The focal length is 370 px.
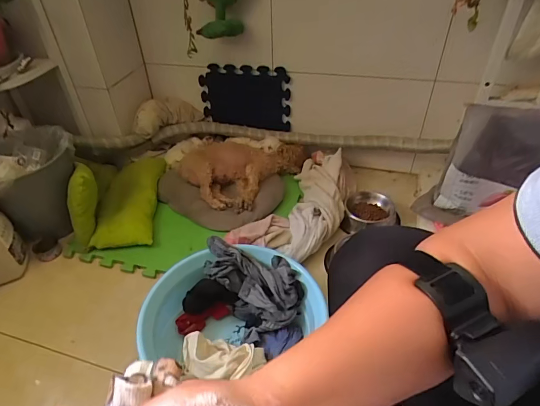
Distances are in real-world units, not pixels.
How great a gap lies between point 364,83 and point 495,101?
359 millimetres

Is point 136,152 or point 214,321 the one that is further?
point 136,152

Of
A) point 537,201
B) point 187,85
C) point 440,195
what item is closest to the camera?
point 537,201

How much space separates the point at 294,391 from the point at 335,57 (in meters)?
1.158

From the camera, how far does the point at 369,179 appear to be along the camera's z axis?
1267 millimetres

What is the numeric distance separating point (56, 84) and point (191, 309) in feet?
2.614

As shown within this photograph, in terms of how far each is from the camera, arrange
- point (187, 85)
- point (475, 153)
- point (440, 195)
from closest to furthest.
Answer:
point (475, 153)
point (440, 195)
point (187, 85)

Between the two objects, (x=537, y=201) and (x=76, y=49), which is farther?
(x=76, y=49)

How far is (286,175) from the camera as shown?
122.4cm

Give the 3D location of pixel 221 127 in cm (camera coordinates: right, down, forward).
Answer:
(-17.5, -26.4, 129.8)

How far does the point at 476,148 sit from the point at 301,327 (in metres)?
0.568

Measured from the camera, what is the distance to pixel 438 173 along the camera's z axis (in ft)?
3.977

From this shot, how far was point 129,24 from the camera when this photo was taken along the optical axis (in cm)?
122.8

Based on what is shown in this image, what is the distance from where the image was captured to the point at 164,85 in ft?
4.377

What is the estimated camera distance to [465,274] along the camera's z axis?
0.896 ft

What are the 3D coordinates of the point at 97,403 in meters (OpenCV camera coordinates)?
(-0.336, 0.388, 0.692)

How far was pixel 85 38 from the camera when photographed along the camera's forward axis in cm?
102.3

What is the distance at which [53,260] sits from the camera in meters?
0.969

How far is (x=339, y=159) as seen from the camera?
117.4cm

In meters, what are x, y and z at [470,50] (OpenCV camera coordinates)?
(0.477, -0.366, 0.933)

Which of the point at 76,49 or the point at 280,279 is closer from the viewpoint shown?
the point at 280,279

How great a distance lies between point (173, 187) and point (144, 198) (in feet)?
0.310

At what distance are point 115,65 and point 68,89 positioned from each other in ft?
1.274
